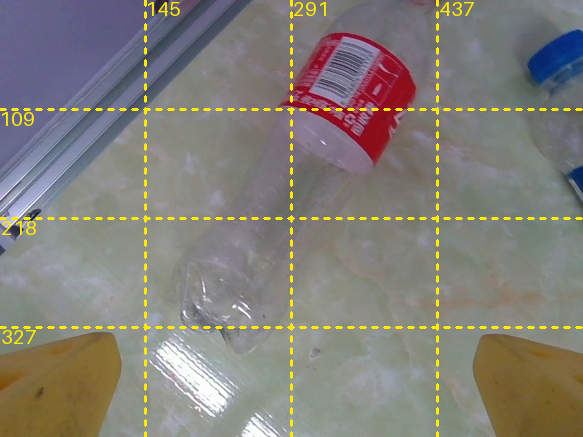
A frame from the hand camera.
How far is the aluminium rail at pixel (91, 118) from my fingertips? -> 9.8 inches
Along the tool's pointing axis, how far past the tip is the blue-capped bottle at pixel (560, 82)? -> 6.1 inches
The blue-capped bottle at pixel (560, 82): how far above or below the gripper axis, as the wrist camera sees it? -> 1.6 inches up
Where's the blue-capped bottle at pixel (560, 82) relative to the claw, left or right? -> right
